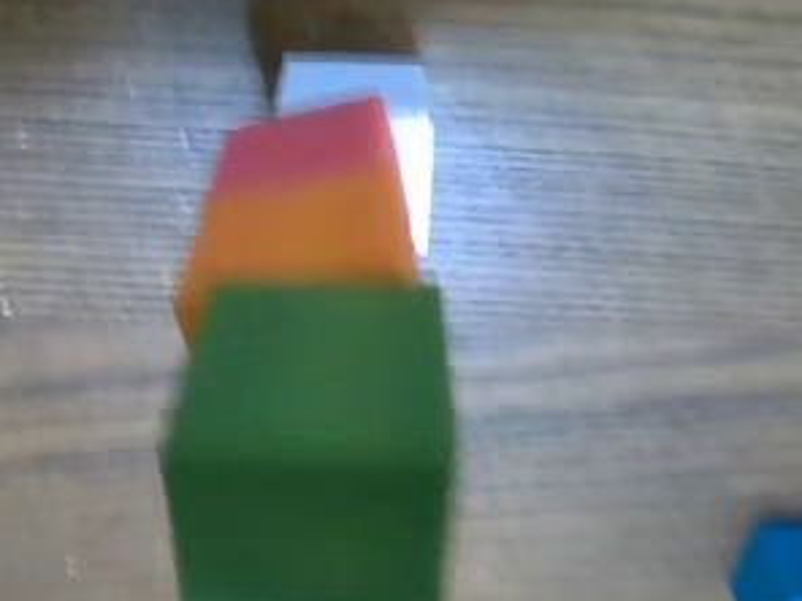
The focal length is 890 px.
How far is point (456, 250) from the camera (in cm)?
18.6
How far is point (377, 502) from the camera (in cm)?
7.7
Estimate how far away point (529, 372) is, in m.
0.201
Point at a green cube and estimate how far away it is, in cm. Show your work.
Location: (304, 461)
Endpoints: (161, 454), (451, 454)
Apparent span = 451 - 161 = 290 px
Real span ~ 2.5 cm
Depth = focal length * real span / apparent span = 890 * 2.5 / 290 = 7.7 cm
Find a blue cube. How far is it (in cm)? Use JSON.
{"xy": [776, 583], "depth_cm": 21.5}
